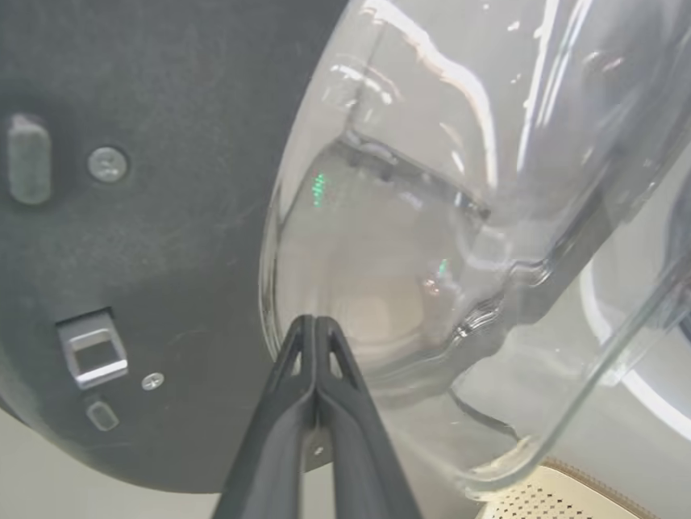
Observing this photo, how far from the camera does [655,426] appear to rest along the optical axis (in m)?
0.388

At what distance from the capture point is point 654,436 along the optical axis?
0.390 meters

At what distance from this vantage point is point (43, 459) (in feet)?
1.259

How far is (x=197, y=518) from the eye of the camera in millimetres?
399

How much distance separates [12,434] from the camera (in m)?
0.390

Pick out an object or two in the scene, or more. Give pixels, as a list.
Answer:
- glass bowl [439,218]

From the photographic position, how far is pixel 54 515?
0.354 m

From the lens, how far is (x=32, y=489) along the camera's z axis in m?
0.362
